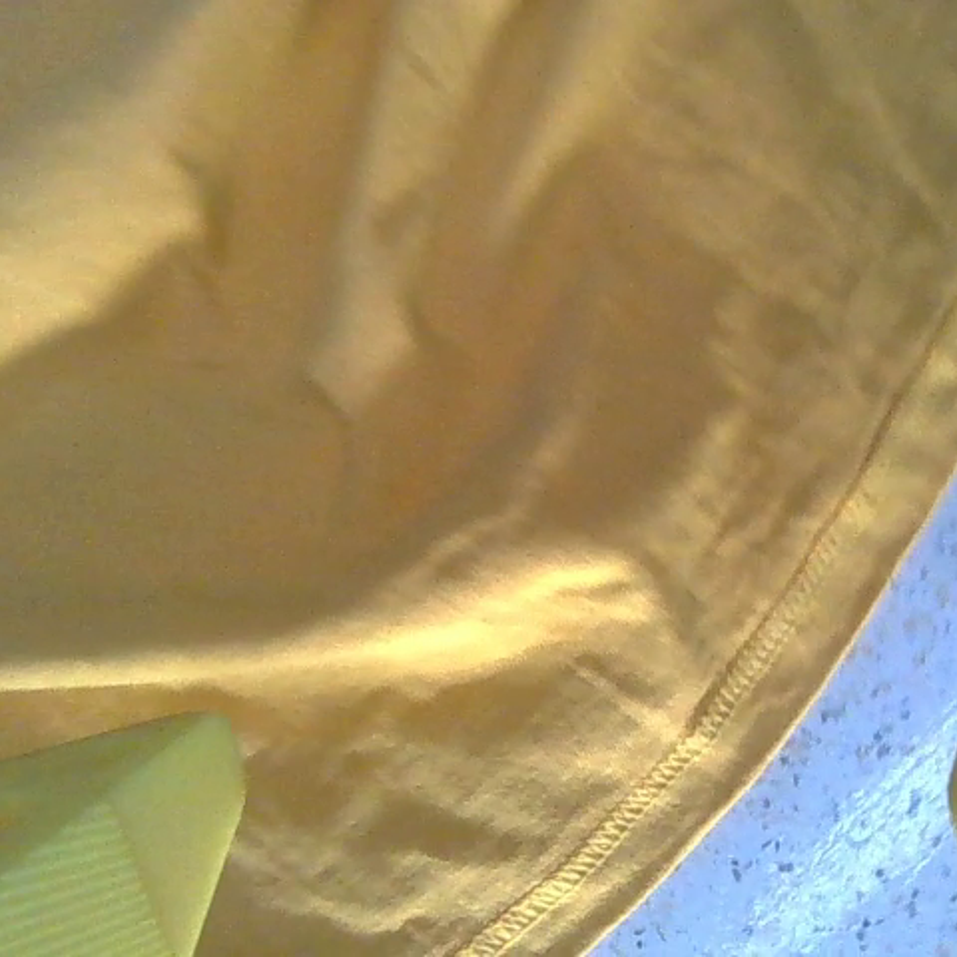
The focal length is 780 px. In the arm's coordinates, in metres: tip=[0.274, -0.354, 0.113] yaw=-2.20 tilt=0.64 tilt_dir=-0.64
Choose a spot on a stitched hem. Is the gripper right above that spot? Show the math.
Stitched hem: pixel (784, 638)
Where the gripper would land: (593, 684)
Offset right in the image ≈ 0.046 m
Offset up in the image ≈ 0.011 m
Image right, in the arm's axes = (cos(yaw), sin(yaw)) = (cos(-2.20), sin(-2.20)) = (-0.589, -0.808)
Image up, in the arm's axes = (-sin(yaw), cos(yaw)) = (0.808, -0.589)
Move = offset right × image right + offset up × image up = 0.046 × (-0.589, -0.808) + 0.011 × (0.808, -0.589) = (-0.018, -0.044) m
New position = tip + move = (0.274, -0.354) + (-0.018, -0.044) = (0.256, -0.398) m
Distance to move = √((-0.018)² + (-0.044)²) = 0.048 m
Lined up (within 0.02 m)? 0.048 ≥ 0.02, so no
